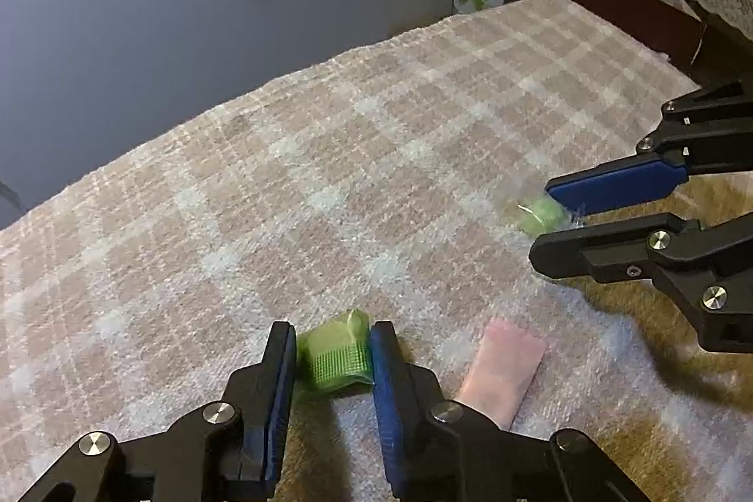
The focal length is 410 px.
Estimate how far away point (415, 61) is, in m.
0.224
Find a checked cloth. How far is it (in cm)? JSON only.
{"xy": [272, 184], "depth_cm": 17.2}
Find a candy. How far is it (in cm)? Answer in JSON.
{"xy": [538, 214], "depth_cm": 15.0}
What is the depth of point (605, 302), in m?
0.127
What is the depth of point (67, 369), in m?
0.124
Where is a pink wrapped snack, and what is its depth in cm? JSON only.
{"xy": [501, 375], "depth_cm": 11.3}
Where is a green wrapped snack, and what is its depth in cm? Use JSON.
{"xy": [333, 360], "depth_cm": 11.4}
